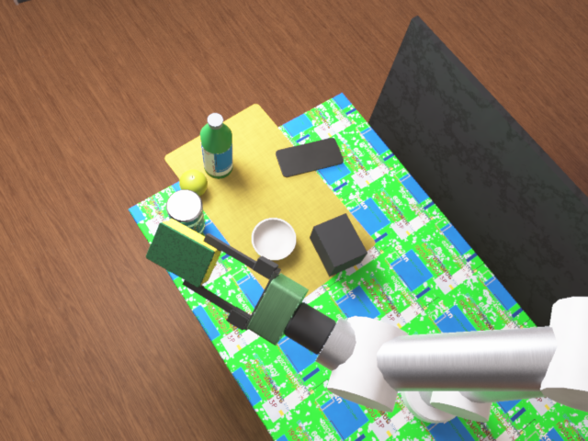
Operator: Distance of the sponge at pixel (183, 253) from the lens? Use millimetres. Say it as you would aloud.
Robot: Seven hundred eighty-four millimetres.
Operator: How far is the bowl at pixel (274, 239) from where the picture was taken? Use millimetres. Say it as you would aloud.
Robot: One thousand one hundred sixty-seven millimetres.
Operator: Can you tell me whether pixel (348, 230) or pixel (500, 335) is closer to the camera?
Robot: Pixel (500, 335).
Operator: What distance separates the box at pixel (337, 244) from the camera? Use millimetres. Say it as you would aloud.
Robot: One thousand one hundred five millimetres.
Operator: Compute the norm of the vector from the bowl at pixel (274, 239) to the sponge at pixel (183, 253). Use millimetres. Say it as you would aloud.
Robot: Four hundred two millimetres.
Operator: Is pixel (555, 20) less than 1700 millimetres from the camera?
Robot: No.
Operator: What distance is there between the box at pixel (337, 244) and the phone at pixel (309, 157)? Use millimetres. Say it as you would aloud.
Robot: Two hundred fifty-six millimetres.
Operator: dist pixel (500, 335) to pixel (348, 230)? Use millimetres. Say it as you would aloud.
Robot: Five hundred fourteen millimetres.
